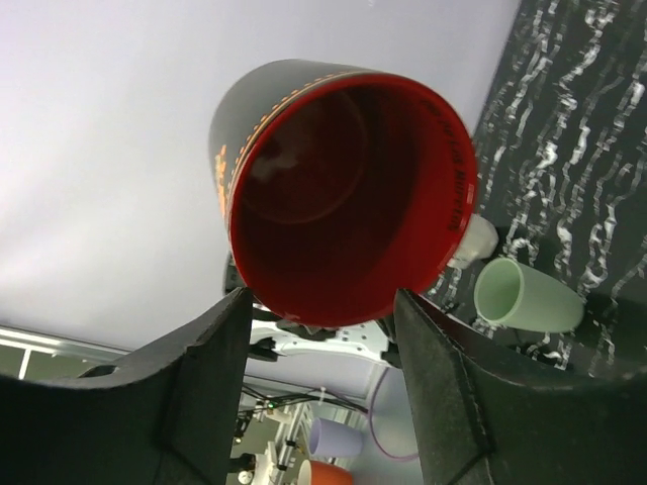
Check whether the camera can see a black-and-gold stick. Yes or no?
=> No
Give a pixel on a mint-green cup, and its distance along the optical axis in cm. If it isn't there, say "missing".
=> (526, 298), 42.4 centimetres
